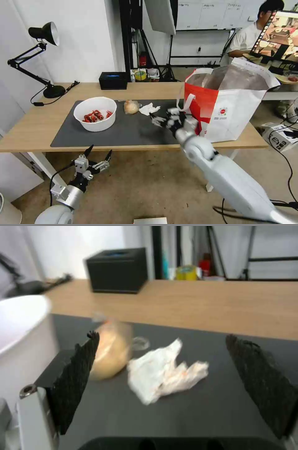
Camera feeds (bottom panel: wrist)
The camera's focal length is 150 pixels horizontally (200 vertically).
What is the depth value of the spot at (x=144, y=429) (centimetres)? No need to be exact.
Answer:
21 centimetres
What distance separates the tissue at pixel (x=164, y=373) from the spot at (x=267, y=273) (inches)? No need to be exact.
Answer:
113 inches
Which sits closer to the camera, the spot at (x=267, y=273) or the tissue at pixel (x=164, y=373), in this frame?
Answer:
The tissue at pixel (x=164, y=373)
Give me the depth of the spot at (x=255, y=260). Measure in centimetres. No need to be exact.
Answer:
228 centimetres
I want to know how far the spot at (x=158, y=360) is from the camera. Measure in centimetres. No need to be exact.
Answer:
27 centimetres
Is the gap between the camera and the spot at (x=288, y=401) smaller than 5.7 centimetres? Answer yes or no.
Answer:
No
